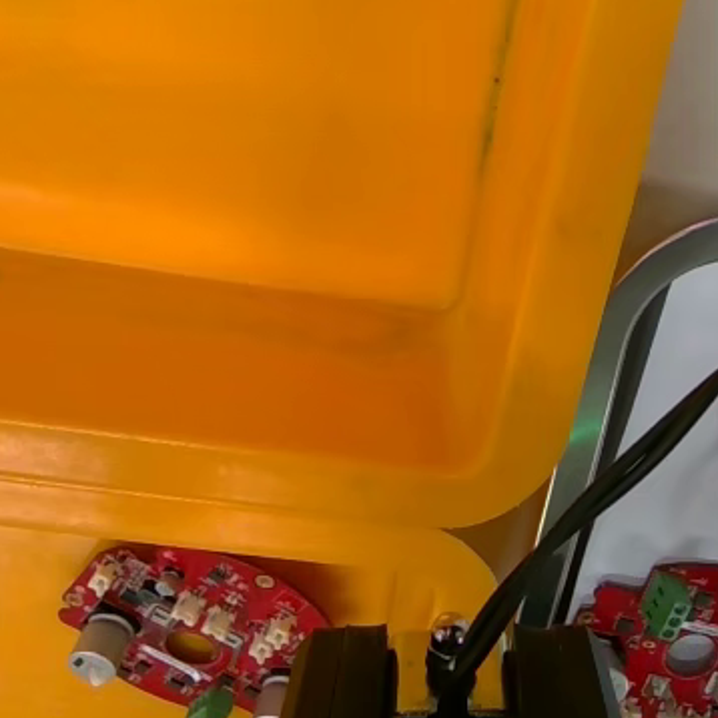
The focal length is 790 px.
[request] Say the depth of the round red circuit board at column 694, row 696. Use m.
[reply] Approximately 0.281 m.
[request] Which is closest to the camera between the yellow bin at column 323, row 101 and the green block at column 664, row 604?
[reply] The yellow bin is closest.
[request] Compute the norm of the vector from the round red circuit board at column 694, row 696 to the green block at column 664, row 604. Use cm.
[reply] Somewhere around 5.1 cm.
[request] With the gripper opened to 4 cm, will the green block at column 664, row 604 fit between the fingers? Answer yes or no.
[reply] Yes
